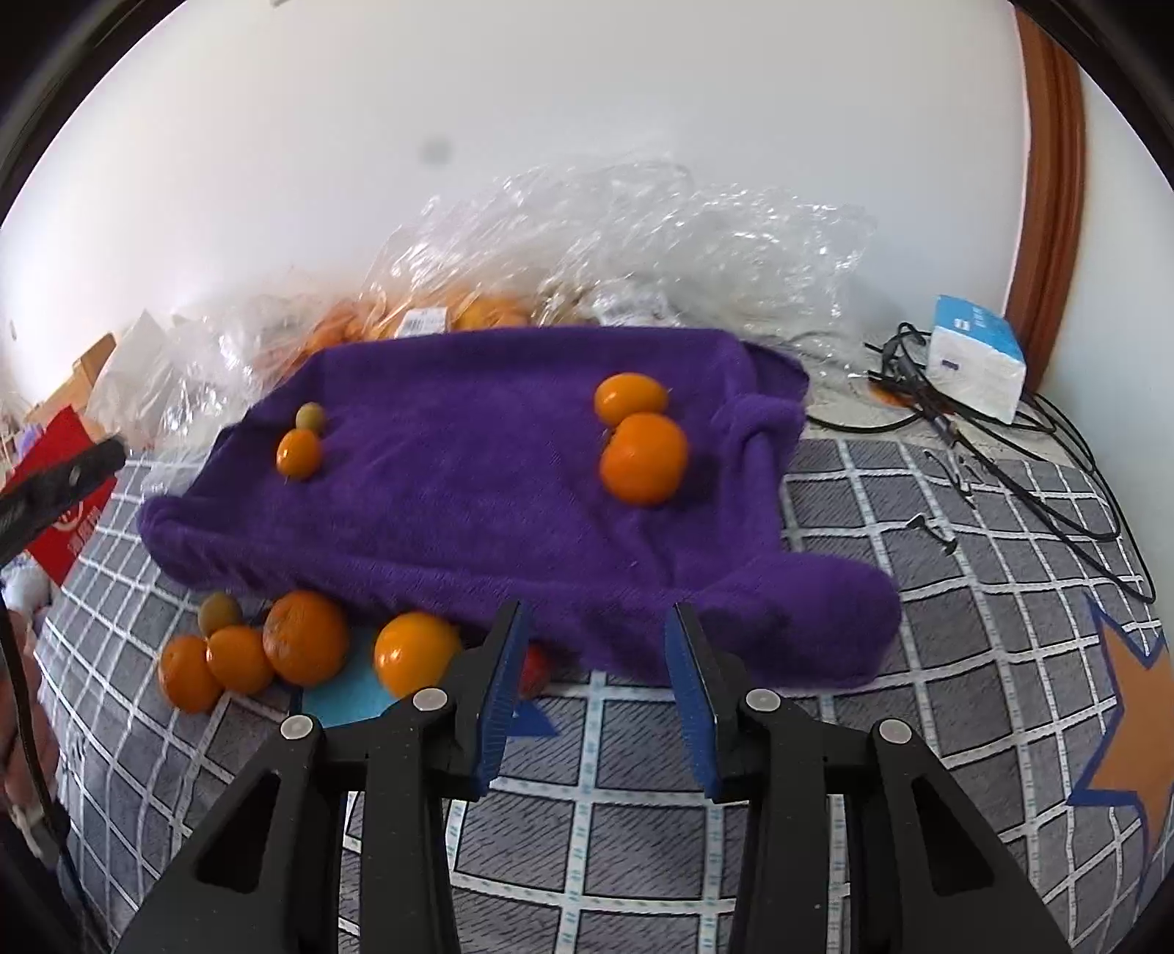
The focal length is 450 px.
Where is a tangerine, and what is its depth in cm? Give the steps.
Location: (646, 455)
Edges: (624, 502), (666, 417)
Apparent size = √((666 - 624)² + (502 - 417)²) = 95 px
Physical size ≈ 4.2 cm
Depth = focal length × physical size / apparent size = 450 × 4.2 / 95 = 19.9 cm
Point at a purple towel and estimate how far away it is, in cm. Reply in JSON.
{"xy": [454, 494], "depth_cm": 22.5}
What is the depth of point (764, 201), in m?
0.273
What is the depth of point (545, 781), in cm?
13.1
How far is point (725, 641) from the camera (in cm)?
13.9
